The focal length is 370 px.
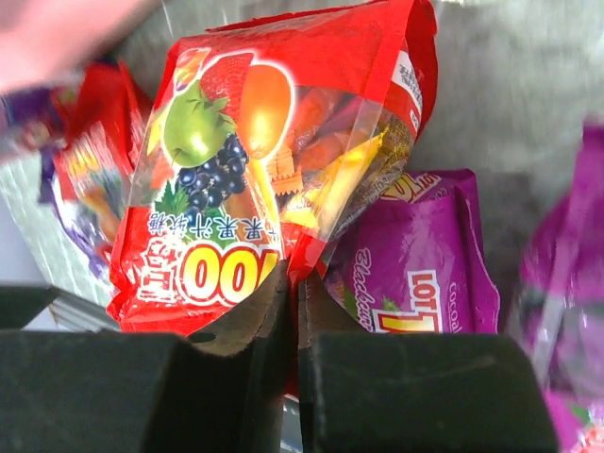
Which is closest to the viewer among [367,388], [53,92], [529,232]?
[367,388]

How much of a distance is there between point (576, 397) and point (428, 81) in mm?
149

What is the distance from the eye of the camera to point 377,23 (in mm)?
137

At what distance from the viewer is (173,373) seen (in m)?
0.032

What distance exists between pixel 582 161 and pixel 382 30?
0.082 metres

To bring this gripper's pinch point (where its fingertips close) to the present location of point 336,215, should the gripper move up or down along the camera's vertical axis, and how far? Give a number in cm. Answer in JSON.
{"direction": "up", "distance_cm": 2.2}

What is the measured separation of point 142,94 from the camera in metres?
0.266

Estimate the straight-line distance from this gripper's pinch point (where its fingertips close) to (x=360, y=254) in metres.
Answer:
0.036

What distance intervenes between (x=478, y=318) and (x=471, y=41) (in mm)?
130

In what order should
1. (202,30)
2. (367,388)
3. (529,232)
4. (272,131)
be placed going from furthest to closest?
1. (202,30)
2. (529,232)
3. (272,131)
4. (367,388)

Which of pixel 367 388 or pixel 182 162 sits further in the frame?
pixel 182 162

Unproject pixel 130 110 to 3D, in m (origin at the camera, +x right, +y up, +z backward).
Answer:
(-0.125, 0.080, -0.258)

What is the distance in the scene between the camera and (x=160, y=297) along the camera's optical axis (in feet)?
0.571

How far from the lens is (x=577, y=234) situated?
127 millimetres

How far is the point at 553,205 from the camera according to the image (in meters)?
0.180

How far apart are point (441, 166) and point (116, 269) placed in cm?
18.0

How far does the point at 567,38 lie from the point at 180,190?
0.179m

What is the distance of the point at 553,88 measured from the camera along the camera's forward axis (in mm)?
161

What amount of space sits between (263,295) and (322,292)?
0.017m

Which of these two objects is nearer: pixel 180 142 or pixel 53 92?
pixel 180 142

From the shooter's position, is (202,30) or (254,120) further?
(202,30)

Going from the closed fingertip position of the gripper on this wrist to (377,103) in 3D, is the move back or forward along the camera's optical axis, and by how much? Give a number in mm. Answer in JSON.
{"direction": "back", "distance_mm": 18}

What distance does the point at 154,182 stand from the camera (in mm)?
182

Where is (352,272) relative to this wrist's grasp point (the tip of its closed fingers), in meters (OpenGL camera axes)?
(0.025, -0.004, -0.023)

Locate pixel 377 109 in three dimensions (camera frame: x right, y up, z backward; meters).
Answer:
(0.024, 0.041, -0.131)

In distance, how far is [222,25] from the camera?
0.774 feet

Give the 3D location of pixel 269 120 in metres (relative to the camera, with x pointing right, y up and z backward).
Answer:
(-0.016, 0.042, -0.149)
